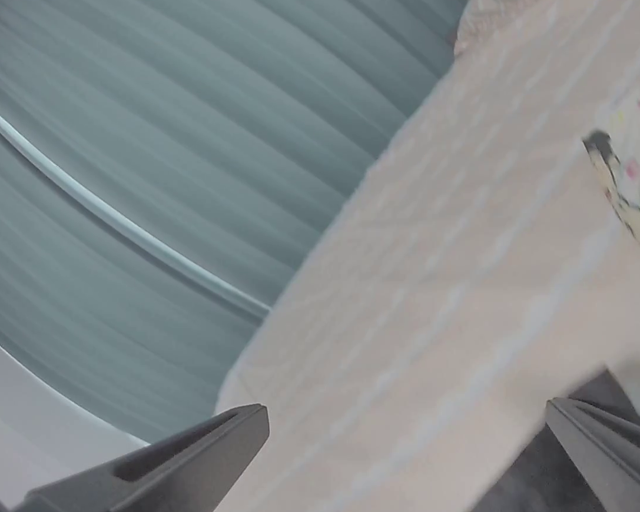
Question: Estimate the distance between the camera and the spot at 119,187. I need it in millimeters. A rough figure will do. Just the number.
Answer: 1288

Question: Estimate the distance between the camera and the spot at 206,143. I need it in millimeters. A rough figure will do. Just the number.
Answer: 1212

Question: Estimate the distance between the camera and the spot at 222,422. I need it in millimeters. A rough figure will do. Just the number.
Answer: 83

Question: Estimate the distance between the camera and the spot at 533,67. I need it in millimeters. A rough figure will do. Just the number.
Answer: 306

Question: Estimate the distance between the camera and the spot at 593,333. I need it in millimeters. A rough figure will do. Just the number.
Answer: 112

